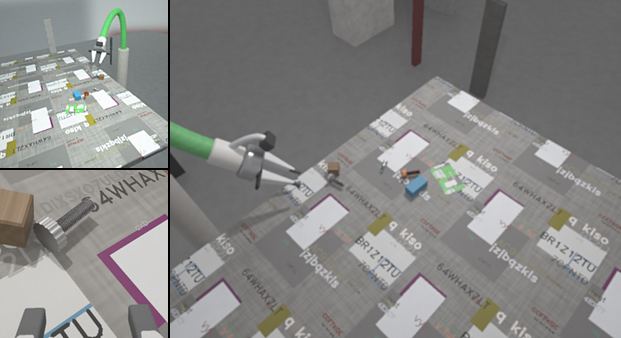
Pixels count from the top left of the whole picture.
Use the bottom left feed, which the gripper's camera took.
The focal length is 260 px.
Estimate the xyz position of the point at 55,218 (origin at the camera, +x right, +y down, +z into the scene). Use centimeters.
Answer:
(-2.1, -2.6, 19.5)

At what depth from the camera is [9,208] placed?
160 mm

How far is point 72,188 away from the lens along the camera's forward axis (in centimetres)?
21.3

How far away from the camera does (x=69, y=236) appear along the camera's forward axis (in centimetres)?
18.8

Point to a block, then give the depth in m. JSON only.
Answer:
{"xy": [7, 217], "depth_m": 0.157}

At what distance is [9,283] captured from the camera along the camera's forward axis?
0.164m

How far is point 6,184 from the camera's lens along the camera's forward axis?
20.4cm

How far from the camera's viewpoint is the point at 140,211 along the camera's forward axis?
0.691ft

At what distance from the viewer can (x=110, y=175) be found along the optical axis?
22.7 cm

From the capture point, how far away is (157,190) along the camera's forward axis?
0.741 ft

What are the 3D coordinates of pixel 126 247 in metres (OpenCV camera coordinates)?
(0.031, -0.005, 0.190)

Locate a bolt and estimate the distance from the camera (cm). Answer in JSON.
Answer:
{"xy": [54, 232], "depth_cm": 16.1}
